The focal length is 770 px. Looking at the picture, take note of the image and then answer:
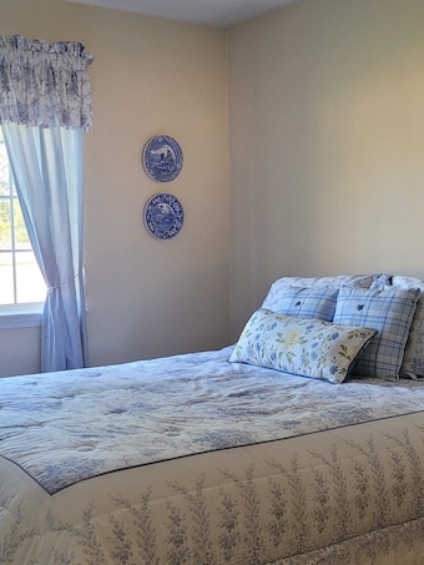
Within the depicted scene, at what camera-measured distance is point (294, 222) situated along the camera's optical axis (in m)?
4.55

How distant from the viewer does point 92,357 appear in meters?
4.43

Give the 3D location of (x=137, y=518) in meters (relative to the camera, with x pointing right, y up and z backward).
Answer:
(-0.18, -0.56, -1.81)

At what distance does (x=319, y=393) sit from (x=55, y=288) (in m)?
1.90

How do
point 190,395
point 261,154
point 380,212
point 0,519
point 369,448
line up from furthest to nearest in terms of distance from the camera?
point 261,154 → point 380,212 → point 190,395 → point 369,448 → point 0,519

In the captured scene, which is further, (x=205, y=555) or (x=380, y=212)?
(x=380, y=212)

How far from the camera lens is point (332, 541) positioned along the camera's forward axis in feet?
7.00

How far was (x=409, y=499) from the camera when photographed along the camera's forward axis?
2.32 m

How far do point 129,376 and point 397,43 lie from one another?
2140 mm

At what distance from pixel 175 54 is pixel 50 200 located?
127cm

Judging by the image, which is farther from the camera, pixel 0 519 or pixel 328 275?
pixel 328 275

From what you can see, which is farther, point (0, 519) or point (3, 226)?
point (3, 226)

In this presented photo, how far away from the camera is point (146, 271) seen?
15.2 ft

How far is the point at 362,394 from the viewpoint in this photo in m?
2.80

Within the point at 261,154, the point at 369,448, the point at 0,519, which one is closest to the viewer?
the point at 0,519

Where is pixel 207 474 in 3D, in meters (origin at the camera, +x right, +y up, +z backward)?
(-0.01, -0.50, -1.99)

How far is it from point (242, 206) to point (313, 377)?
1996 millimetres

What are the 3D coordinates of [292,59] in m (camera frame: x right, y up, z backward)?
(0.46, 1.28, -4.51)

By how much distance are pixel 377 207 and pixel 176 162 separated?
1312 mm

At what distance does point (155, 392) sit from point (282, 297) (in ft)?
3.49

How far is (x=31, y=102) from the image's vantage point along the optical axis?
405 cm

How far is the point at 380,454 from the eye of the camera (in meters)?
2.32

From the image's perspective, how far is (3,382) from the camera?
3060 millimetres
